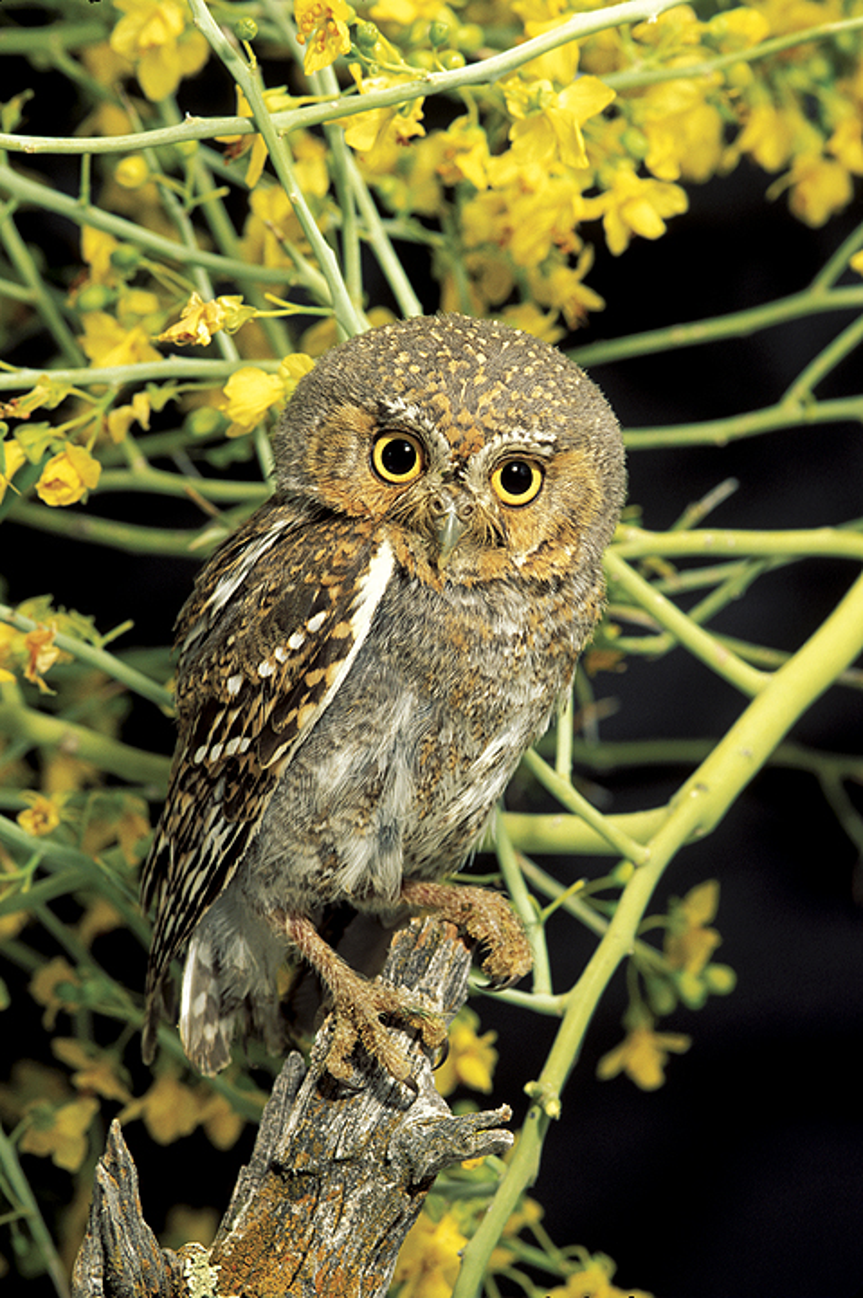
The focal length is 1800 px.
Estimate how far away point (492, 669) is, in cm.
29.0
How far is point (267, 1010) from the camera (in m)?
0.335
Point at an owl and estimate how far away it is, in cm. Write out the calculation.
Position in the image: (375, 673)
Edge pixels: (213, 1073), (505, 327)
Size in pixels = sqrt((505 - 213)^2 + (1073 - 327)^2) = 801 px
Real size ≈ 13.0 cm
Distance = focal length * real size / size in pixels = 1800 * 13.0 / 801 = 29.2 cm
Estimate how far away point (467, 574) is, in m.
0.285
